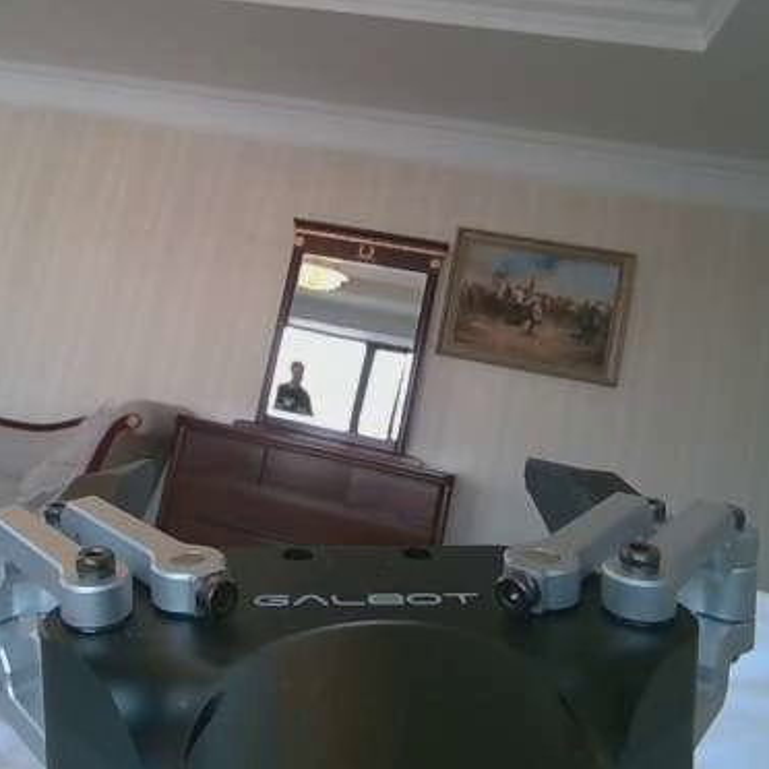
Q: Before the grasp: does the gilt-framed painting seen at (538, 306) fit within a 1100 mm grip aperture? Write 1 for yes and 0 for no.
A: 1
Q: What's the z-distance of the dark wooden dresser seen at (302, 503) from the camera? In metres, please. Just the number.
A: 3.204
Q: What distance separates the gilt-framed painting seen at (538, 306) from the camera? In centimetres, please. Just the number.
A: 363.3
